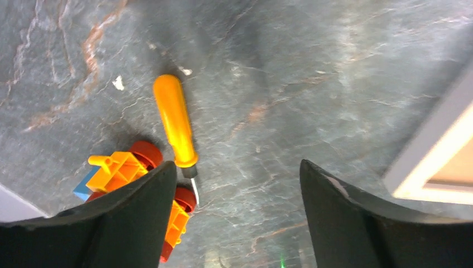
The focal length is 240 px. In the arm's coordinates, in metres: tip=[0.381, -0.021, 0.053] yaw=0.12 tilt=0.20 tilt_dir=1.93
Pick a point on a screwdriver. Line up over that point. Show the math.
Screwdriver: at (166, 86)
Going straight down, the gripper lands at: (240, 124)
Offset right in the image ≈ -0.046 m
Offset up in the image ≈ 0.037 m
Image right, in the arm's axes = (cos(yaw), sin(yaw)) = (cos(0.12), sin(0.12)) = (0.993, 0.120)
Image up, in the arm's axes = (-sin(yaw), cos(yaw)) = (-0.120, 0.993)
Move = offset right × image right + offset up × image up = -0.046 × (0.993, 0.120) + 0.037 × (-0.120, 0.993) = (-0.050, 0.031) m
New position = tip + move = (0.381, -0.021) + (-0.050, 0.031) = (0.331, 0.010) m
Distance to move = √((-0.050)² + 0.031²) = 0.059 m
Lined up before the move (within 0.02 m)? 0.059 ≥ 0.02, so no
